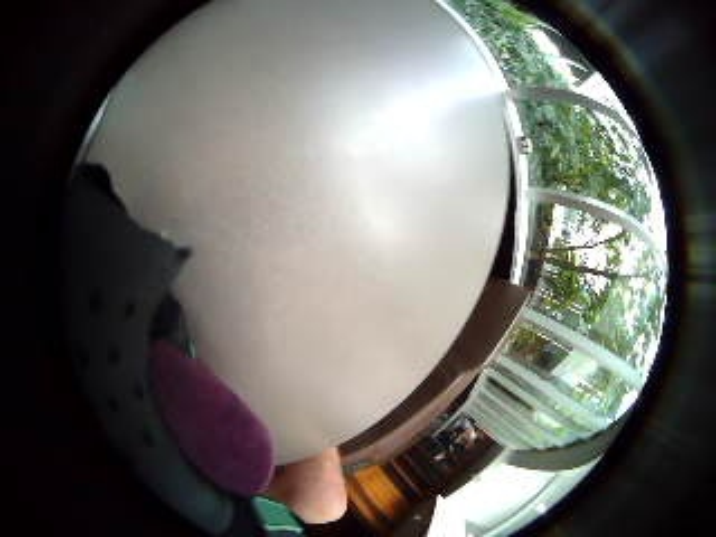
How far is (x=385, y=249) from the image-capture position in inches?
4.09

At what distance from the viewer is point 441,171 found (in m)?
0.10

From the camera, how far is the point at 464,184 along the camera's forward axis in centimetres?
12.0

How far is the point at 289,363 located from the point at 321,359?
0.02 m

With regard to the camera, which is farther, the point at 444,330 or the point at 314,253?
the point at 444,330

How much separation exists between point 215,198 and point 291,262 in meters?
0.05

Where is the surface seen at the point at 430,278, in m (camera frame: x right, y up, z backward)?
(0.056, -0.017, -0.135)

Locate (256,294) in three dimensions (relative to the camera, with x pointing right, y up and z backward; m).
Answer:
(-0.055, -0.018, -0.076)

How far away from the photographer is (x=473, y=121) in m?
0.10

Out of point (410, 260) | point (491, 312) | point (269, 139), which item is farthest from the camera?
point (491, 312)

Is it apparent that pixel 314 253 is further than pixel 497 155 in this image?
No

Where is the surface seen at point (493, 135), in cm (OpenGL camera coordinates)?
(14.2, 13.5, -12.5)

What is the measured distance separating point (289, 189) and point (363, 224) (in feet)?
0.14

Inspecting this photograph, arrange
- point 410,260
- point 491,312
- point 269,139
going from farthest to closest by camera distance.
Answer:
point 491,312, point 410,260, point 269,139

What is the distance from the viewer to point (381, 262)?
0.347ft

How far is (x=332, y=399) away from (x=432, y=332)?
12.7 cm

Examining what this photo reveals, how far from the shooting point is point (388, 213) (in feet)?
0.32

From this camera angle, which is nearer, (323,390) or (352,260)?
(352,260)

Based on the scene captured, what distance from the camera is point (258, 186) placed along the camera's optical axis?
62 millimetres

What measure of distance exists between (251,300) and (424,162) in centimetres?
13.0

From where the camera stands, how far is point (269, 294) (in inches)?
3.15

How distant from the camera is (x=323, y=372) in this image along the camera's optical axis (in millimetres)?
115

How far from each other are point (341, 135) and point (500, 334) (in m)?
0.93
